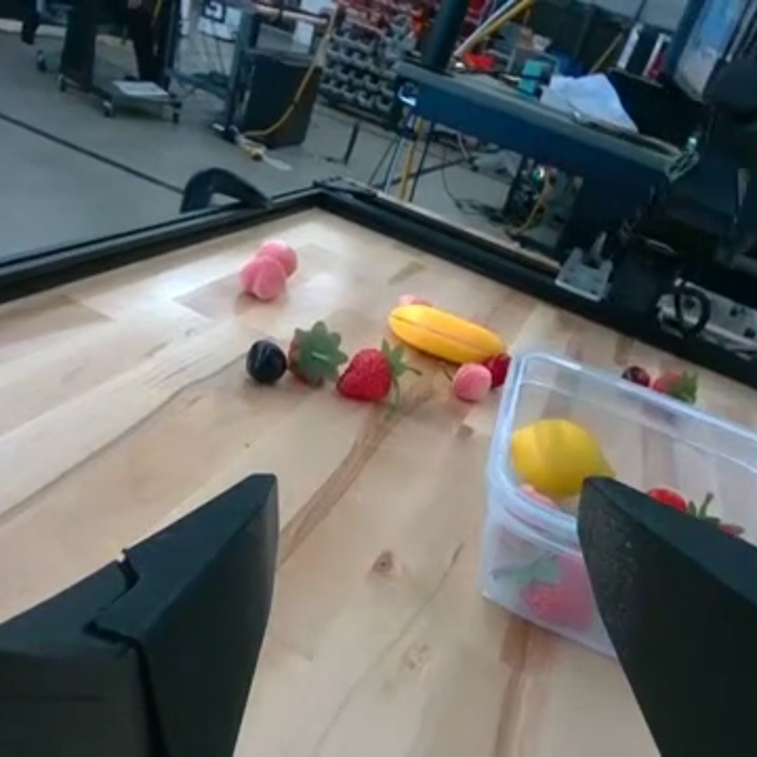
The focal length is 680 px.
Teleop check — nudging the hand 10 centimeters forward, would it still be short of the red strawberry at [375, 369]? Yes.
Range to the dark fruit at [268, 364]? Report lengths in cm. Around 43.4 centimeters.
You're trying to reach the dark fruit at [268, 364]. Move left or right? Left.
